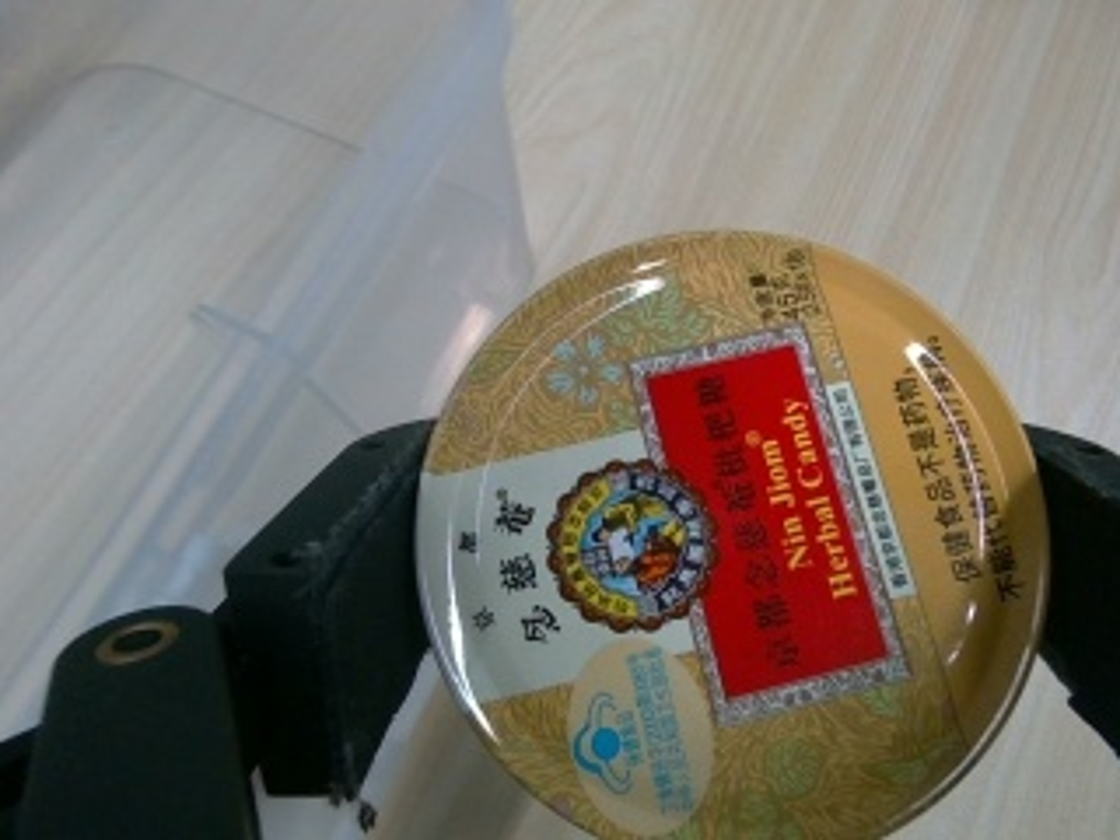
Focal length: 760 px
is a 3 cm opening between the fingers wide enough for the red label? True or false?
Answer:
True.
left or right: which way should the round candy tin at pixel <736, 523> move to be centred horizontally in the shot?
Answer:
Left.
